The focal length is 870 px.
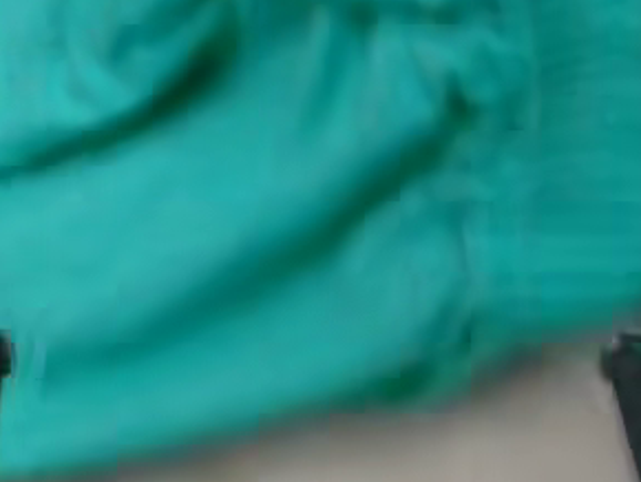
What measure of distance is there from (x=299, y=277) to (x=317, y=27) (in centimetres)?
5.0

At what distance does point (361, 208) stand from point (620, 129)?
4.8 cm

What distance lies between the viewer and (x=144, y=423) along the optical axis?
0.18 meters

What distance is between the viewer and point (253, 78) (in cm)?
19.4

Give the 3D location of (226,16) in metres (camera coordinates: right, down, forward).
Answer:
(-0.021, -0.050, 0.197)

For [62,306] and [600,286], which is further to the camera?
[62,306]

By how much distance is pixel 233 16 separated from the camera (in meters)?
0.20

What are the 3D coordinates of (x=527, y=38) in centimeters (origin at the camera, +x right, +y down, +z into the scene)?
(3.3, -3.2, 14.3)

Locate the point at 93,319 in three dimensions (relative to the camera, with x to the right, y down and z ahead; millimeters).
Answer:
(-54, 19, 201)

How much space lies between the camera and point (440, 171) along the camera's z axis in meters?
0.15

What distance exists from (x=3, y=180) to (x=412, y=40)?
166 millimetres

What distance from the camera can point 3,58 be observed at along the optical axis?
0.886 ft

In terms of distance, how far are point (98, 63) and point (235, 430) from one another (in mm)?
110

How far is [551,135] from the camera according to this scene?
138 millimetres

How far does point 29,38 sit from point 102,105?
0.182 feet

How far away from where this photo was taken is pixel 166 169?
208 millimetres

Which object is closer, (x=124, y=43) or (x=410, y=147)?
(x=410, y=147)

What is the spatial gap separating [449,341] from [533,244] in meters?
0.02

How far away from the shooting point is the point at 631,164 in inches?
5.06

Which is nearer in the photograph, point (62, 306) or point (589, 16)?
point (589, 16)

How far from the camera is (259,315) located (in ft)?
0.56
